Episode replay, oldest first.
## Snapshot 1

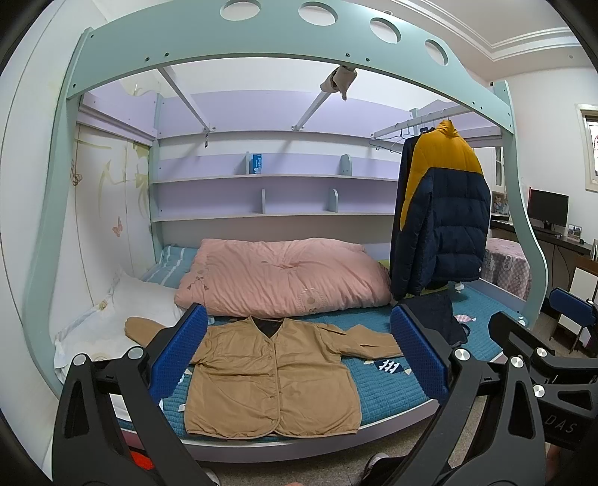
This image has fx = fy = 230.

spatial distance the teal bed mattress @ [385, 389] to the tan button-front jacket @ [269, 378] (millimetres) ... 340
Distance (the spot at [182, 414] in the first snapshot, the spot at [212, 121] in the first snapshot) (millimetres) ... 1560
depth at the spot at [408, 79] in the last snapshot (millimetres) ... 528
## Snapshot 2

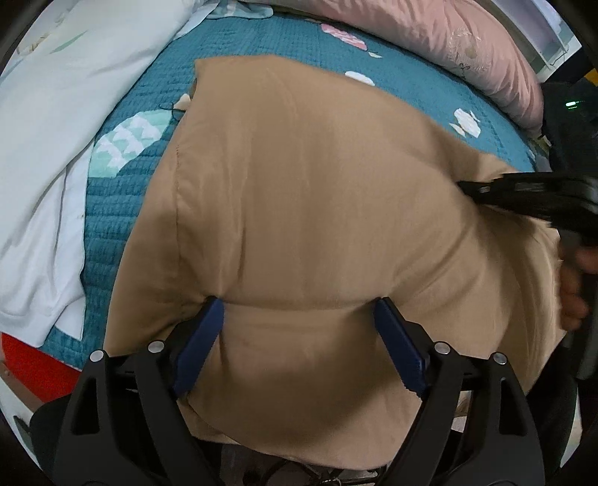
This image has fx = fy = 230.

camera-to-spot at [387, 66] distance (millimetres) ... 300
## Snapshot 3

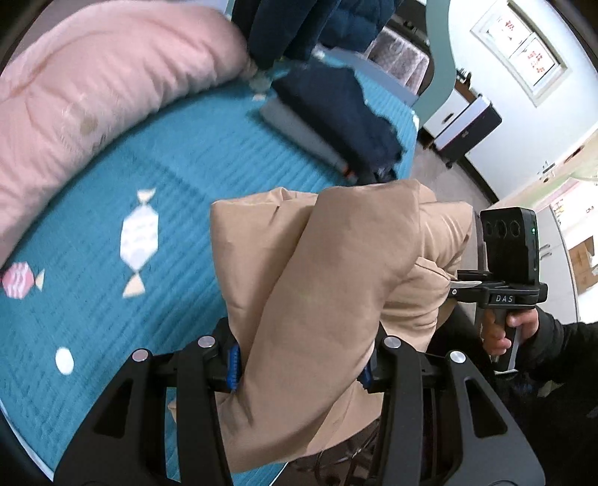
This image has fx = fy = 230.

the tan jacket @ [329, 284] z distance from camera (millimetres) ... 78
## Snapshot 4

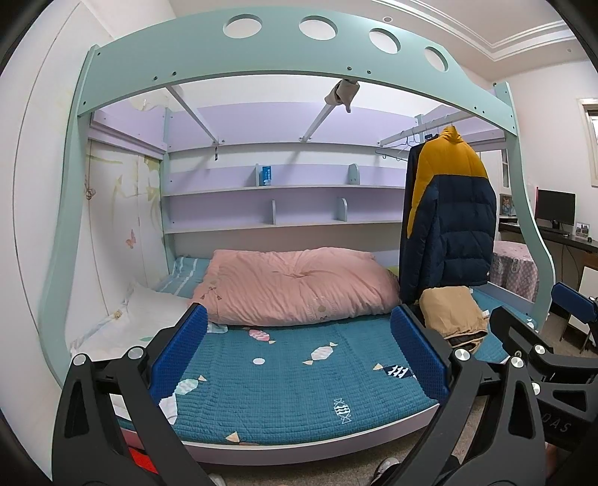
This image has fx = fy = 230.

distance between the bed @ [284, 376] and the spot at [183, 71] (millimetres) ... 1054
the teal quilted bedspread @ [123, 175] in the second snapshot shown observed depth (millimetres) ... 148
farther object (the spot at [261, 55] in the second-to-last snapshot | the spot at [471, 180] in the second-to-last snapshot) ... spot at [471, 180] in the second-to-last snapshot
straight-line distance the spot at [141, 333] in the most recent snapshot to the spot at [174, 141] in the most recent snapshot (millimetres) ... 1285
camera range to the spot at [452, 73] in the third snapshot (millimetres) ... 598
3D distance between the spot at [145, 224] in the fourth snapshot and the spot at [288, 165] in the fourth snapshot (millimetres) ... 1012
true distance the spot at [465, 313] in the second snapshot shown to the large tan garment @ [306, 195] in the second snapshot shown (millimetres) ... 130
